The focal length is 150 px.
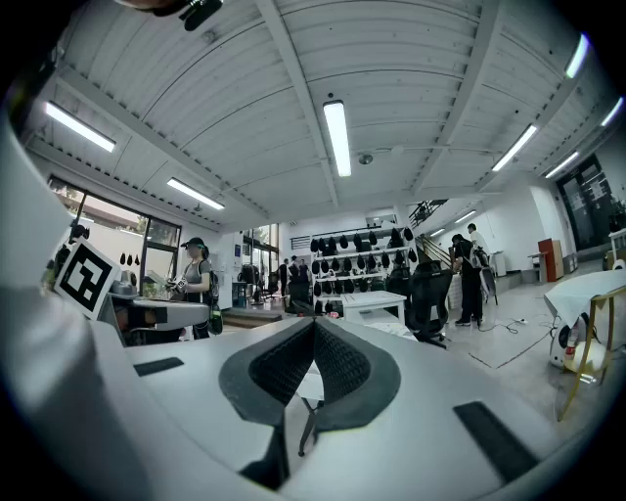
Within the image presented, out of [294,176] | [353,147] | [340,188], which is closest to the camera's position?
[353,147]

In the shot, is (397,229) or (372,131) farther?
(397,229)

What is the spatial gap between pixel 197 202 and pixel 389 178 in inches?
171.01

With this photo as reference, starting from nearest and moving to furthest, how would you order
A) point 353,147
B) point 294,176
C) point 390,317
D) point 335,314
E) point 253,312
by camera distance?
point 335,314, point 390,317, point 353,147, point 294,176, point 253,312

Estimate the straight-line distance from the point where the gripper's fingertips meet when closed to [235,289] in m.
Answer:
5.426

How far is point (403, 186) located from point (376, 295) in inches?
105.68

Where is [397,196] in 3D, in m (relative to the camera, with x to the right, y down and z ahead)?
(1.889, -1.172, 3.101)

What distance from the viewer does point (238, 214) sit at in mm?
3847

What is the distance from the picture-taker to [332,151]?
78.69 inches

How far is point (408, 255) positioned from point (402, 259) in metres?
0.152

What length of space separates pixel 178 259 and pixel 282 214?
310.6 cm

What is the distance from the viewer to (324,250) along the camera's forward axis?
2.864 metres

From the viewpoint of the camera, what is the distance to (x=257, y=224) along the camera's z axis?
4065mm

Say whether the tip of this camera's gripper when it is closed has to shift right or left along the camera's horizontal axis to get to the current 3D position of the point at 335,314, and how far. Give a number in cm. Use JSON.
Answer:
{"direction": "right", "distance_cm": 14.2}

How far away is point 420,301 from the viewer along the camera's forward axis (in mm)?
1322

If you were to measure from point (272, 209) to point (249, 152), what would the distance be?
196.9cm

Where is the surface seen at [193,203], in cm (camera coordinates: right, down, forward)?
(-296.0, -105.9, 293.0)

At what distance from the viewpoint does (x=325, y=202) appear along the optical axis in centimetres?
357.8

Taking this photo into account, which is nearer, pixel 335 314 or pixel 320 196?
pixel 335 314

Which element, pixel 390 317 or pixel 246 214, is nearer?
pixel 390 317

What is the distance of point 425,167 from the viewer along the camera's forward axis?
2.195 meters

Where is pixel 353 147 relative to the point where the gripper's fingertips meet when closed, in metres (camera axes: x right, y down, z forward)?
(0.566, -1.529, 1.829)

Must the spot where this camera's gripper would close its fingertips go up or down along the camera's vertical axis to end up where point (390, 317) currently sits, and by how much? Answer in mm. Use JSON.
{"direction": "down", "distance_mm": 651}

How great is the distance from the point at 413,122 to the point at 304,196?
8.050 feet

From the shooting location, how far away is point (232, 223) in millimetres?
4290

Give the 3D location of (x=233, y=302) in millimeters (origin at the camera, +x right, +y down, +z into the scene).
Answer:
(-2680, 1820, 4320)

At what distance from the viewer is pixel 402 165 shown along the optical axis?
2305mm
